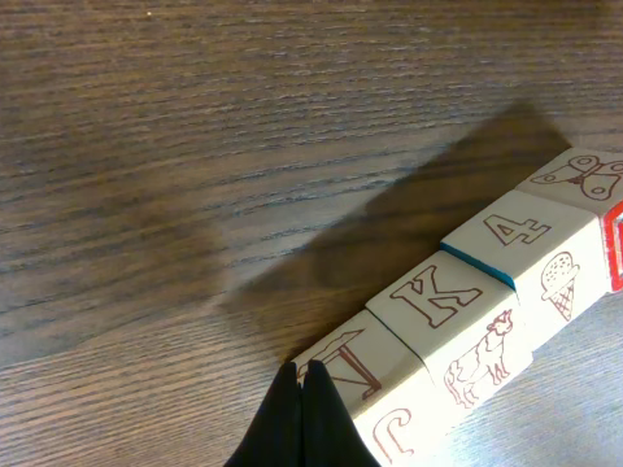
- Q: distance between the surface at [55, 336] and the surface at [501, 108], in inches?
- 5.3in
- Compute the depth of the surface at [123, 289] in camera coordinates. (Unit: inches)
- 3.9in
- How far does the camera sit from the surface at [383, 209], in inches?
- 4.8in
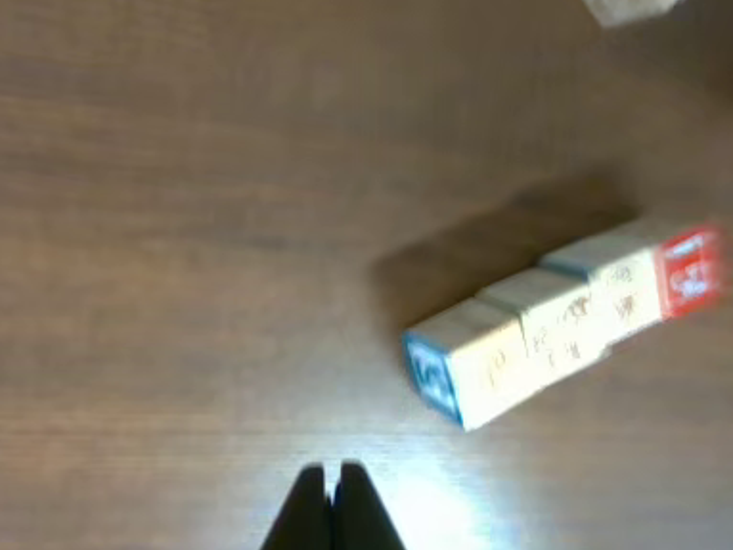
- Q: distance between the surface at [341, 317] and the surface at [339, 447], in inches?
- 1.8in
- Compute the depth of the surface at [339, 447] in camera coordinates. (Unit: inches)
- 8.4in
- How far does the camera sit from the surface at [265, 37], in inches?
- 7.1in
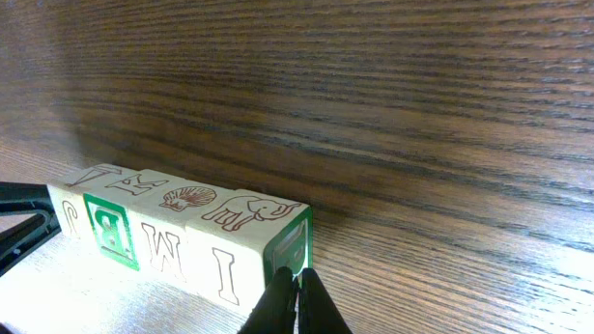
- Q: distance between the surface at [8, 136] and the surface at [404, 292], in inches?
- 11.1in
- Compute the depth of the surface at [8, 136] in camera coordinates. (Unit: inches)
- 8.8in
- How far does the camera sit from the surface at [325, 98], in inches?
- 3.8in
